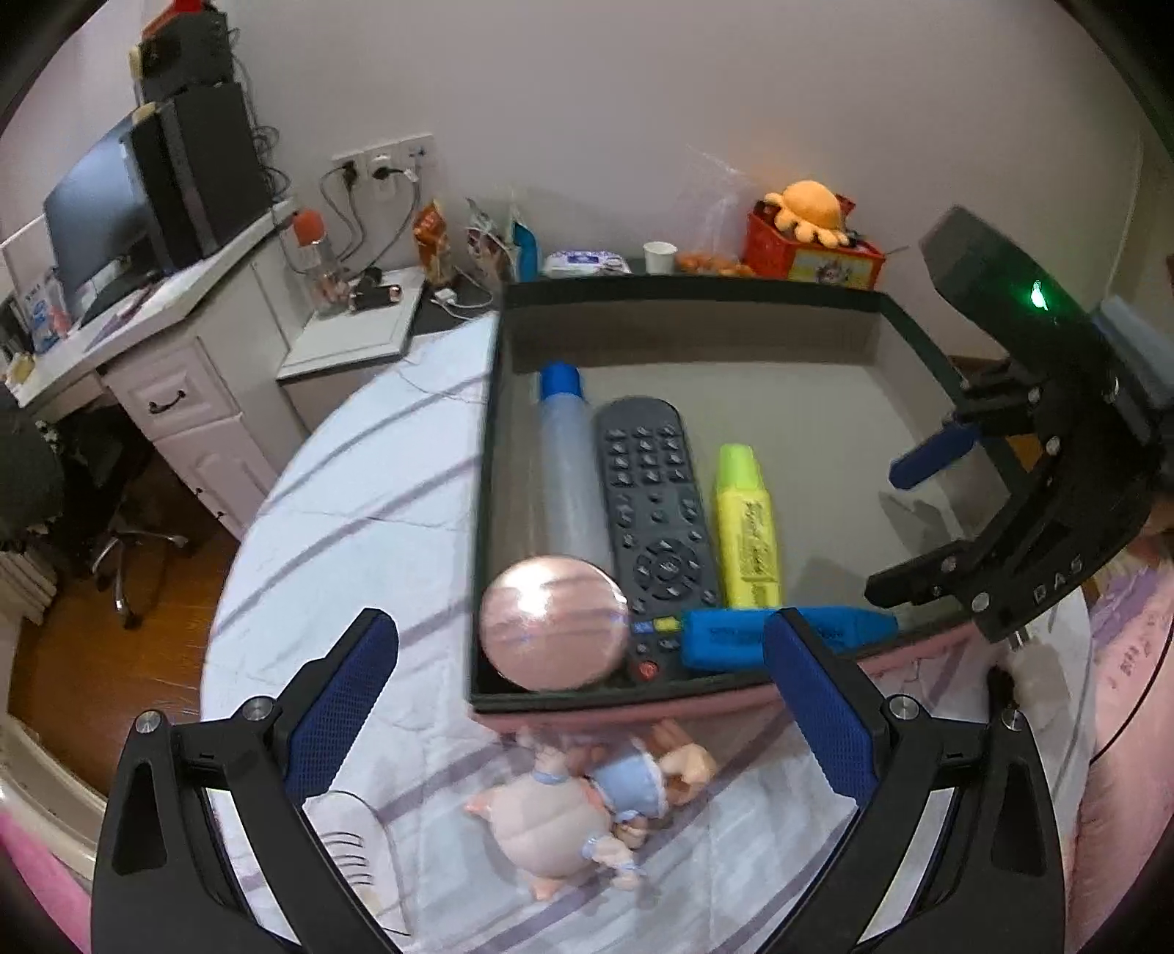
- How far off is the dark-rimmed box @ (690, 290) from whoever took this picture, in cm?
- 25.9 centimeters
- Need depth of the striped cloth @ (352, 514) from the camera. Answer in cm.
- 21.7 centimeters
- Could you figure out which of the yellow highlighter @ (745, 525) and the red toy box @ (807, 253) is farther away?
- the red toy box
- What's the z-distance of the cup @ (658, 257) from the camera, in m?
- 0.921 meters
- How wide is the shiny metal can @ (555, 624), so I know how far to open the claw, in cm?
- 4.5 centimeters
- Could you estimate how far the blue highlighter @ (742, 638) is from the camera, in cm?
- 14.3 centimeters
